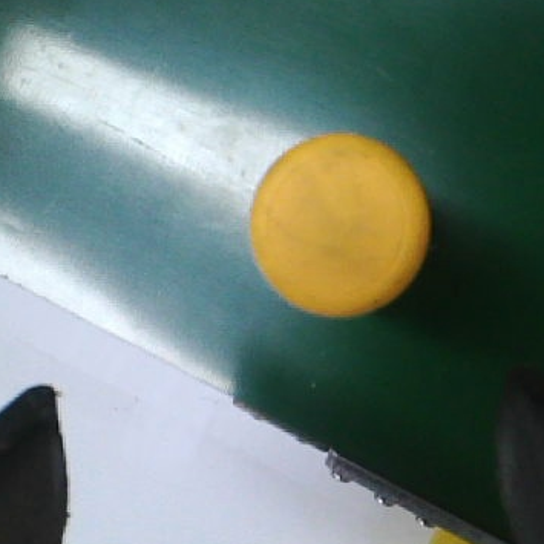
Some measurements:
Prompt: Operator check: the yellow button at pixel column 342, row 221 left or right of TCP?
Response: Looks like right.

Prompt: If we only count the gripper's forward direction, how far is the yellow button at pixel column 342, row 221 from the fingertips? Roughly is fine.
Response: Roughly 4 cm ahead of the tips.

